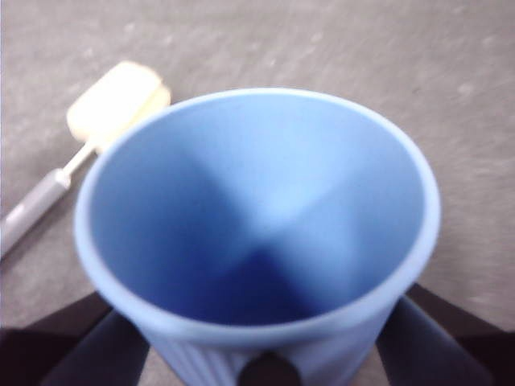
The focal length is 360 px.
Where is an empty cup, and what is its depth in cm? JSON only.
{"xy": [258, 224], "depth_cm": 13.5}
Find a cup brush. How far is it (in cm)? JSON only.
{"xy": [105, 120], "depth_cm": 27.3}
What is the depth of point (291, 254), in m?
0.138
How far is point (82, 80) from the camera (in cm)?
40.0
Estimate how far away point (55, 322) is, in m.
0.074
